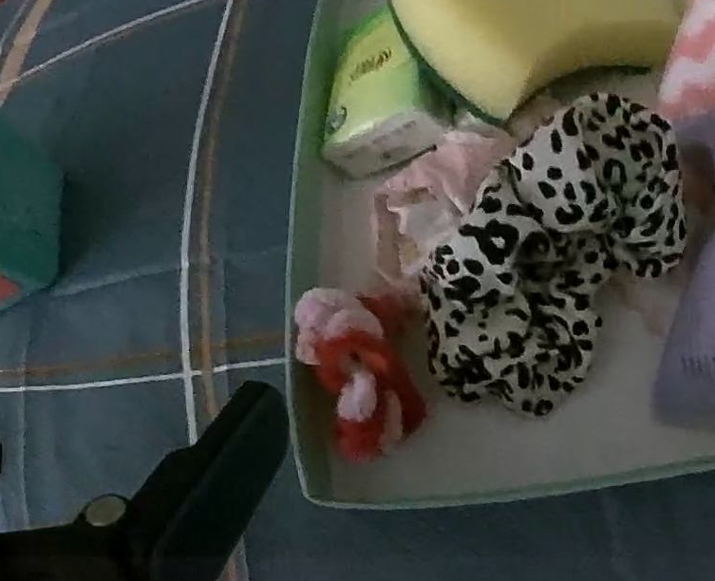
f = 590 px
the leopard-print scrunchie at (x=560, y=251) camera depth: 15.1 cm.
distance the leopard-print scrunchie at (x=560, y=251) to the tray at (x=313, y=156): 9.8 cm.
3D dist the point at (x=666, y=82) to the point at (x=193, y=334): 19.3 cm.
